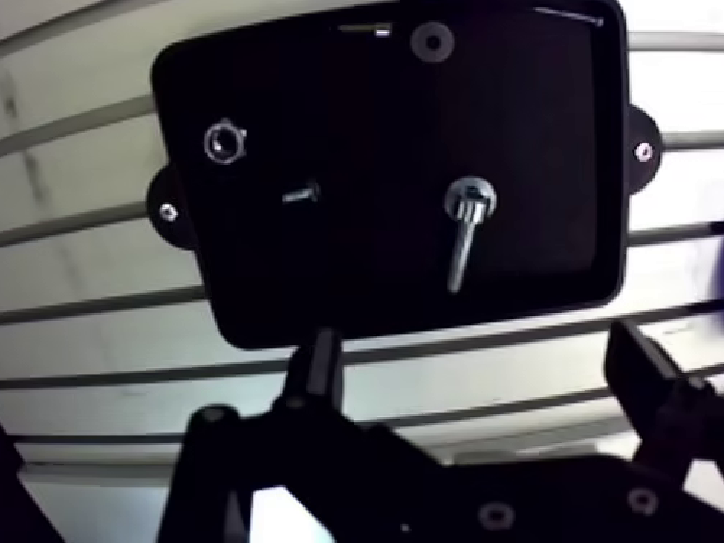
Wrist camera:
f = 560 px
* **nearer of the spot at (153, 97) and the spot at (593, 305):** The spot at (153, 97)
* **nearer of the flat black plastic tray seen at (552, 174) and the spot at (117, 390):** The flat black plastic tray seen at (552, 174)
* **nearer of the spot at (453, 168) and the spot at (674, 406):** The spot at (674, 406)
